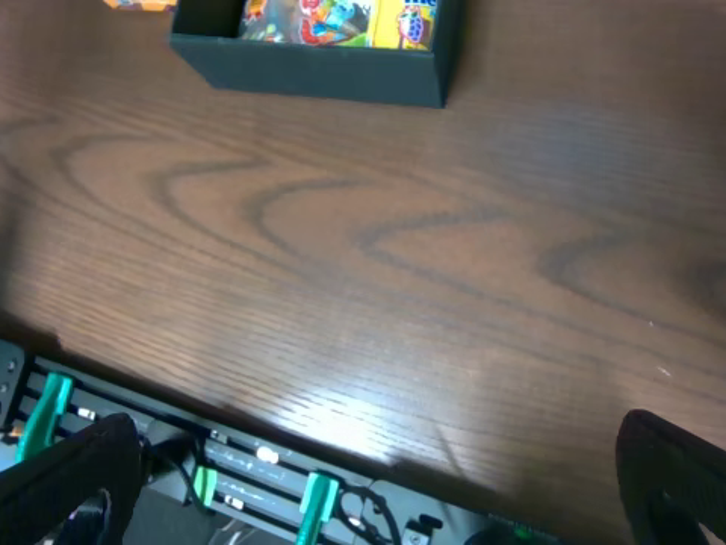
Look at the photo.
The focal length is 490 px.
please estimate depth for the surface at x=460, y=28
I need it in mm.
388
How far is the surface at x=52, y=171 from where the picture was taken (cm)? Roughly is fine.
46
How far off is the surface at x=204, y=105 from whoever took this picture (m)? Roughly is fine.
0.43
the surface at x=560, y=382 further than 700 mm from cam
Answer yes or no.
No
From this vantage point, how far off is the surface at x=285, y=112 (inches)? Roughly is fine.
16
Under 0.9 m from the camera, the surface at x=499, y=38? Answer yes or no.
Yes
